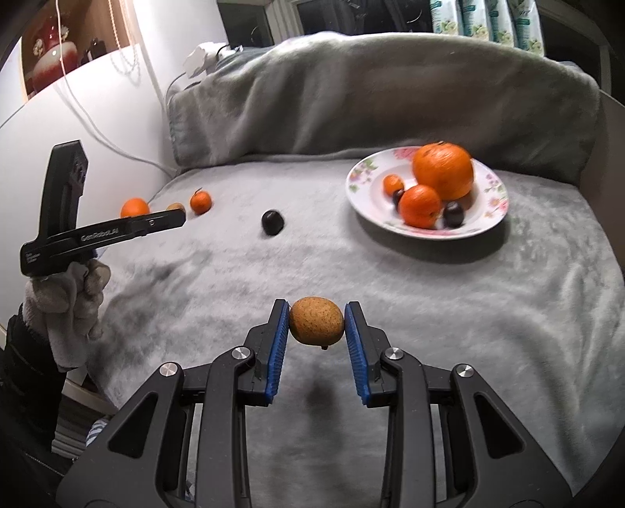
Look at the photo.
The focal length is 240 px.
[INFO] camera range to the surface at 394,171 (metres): 0.279
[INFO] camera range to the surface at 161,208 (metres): 0.406
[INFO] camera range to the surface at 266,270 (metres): 0.223
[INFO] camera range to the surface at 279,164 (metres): 0.398
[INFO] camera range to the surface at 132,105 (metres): 0.350
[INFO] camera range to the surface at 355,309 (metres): 0.111
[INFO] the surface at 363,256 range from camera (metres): 0.209
